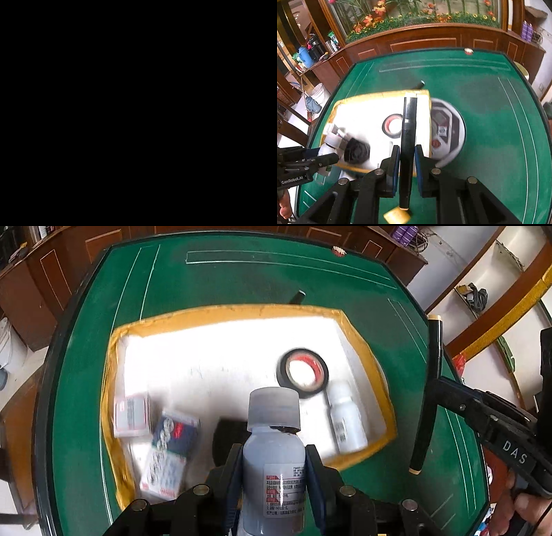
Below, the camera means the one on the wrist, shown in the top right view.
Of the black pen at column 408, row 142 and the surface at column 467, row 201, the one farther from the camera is the black pen at column 408, row 142.
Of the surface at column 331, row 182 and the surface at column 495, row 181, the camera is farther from the surface at column 331, row 182.
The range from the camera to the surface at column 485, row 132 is 239 mm.
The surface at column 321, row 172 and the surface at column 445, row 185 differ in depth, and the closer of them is the surface at column 445, row 185.
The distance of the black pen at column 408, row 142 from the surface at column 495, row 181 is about 214 mm.
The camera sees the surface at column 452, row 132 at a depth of 255 mm.
